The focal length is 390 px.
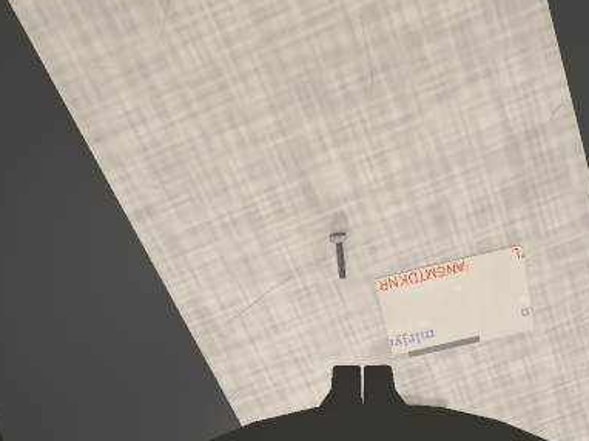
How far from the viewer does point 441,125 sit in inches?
7.76

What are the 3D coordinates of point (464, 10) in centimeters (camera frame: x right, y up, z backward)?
(8.5, 10.4, -18.4)

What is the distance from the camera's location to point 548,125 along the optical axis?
0.617ft

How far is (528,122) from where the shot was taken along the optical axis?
18.9cm

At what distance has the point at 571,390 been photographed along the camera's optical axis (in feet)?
0.710

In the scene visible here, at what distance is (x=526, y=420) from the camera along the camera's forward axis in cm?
22.5

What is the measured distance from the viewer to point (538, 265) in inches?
8.03

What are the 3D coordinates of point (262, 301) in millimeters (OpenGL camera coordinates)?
(-15, -47, -234)

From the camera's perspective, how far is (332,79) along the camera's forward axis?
20.1 centimetres

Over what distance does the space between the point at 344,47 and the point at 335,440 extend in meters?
0.193

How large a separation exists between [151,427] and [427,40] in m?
0.279

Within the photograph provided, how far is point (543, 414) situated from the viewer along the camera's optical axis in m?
0.223

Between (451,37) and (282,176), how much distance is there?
11.1 centimetres
